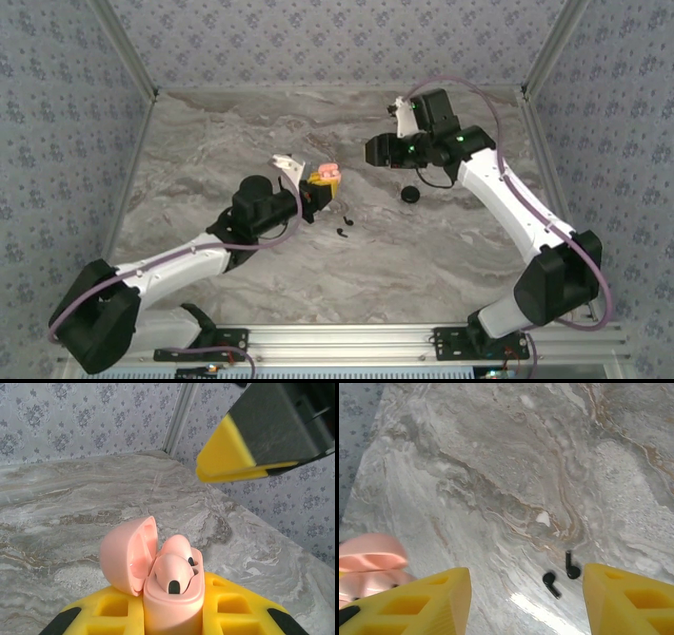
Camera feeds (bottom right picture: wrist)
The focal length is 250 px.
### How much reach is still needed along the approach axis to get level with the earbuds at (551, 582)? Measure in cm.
Roughly 16.1 cm.

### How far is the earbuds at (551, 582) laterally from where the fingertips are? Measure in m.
Best guess: 0.034 m right.

